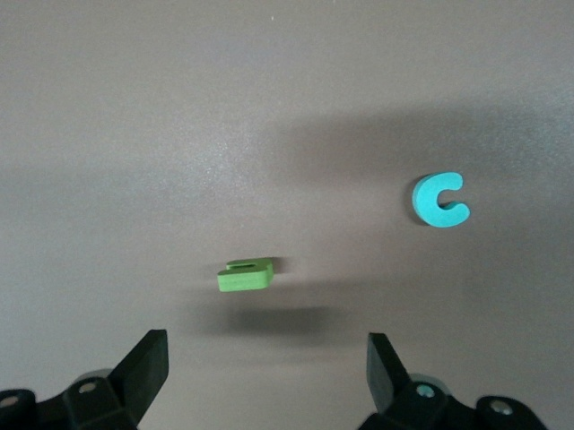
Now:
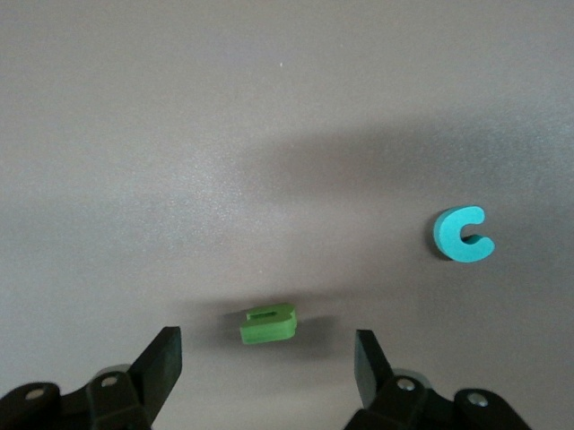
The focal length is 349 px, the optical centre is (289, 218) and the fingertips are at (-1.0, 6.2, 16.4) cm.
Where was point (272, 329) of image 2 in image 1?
[248, 278]
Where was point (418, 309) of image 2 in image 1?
[392, 271]
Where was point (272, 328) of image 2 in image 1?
[248, 277]
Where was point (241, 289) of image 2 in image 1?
[228, 254]
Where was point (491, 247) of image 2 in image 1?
[466, 214]
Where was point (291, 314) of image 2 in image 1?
[268, 267]
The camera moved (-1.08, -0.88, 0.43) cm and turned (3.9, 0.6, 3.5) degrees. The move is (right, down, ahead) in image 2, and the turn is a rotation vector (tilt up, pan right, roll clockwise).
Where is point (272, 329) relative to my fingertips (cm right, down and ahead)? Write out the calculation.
In image 1: (248, 278)
Lens distortion: small
Without the rotation = (248, 278) rotated by (-3.9, -0.6, -3.5) degrees = (248, 305)
Disparity in x = 248 - 272 = -24 px
Pixels from centre = 248 - 289 = -41 px
Depth = (focal length * move right - pixels from centre * move ahead) / disparity = (349 * (-1.08) - (-41) * 0.43) / (-24) = (-376.92 - (-17.63)) / (-24) = -359.29 / (-24) = 15.0 cm
Right of the camera = (x - centre x) * depth / focal length = (272 - 289) * 15.0 / 349 = -0.7 cm
Down from the camera = (y - centre y) * depth / focal length = (329 - 218) * 15.0 / 349 = 4.8 cm
From the fingertips = (right, down, depth) - fingertips = (-0.7, 4.8, 15.0) - (-1.0, 6.2, 16.4) = (0.3, -1.4, -1.4) cm
Between the fingers? maybe
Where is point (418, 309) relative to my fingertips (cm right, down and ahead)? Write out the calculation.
In image 1: (392, 271)
Lens distortion: small
Without the rotation = (392, 271) rotated by (-3.9, -0.6, -3.5) degrees = (393, 289)
Disparity in x = 393 - 418 = -25 px
Pixels from centre = 393 - 289 = 104 px
Depth = (focal length * move right - pixels from centre * move ahead) / disparity = (349 * (-1.08) - 104 * 0.43) / (-25) = (-376.92 - 44.72) / (-25) = -421.64 / (-25) = 16.9 cm
Right of the camera = (x - centre x) * depth / focal length = (418 - 289) * 16.9 / 349 = 6.2 cm
Down from the camera = (y - centre y) * depth / focal length = (309 - 218) * 16.9 / 349 = 4.4 cm
From the fingertips = (right, down, depth) - fingertips = (6.2, 4.4, 16.9) - (-1.0, 6.2, 16.4) = (7.2, -1.8, 0.5) cm
Between the fingers? no
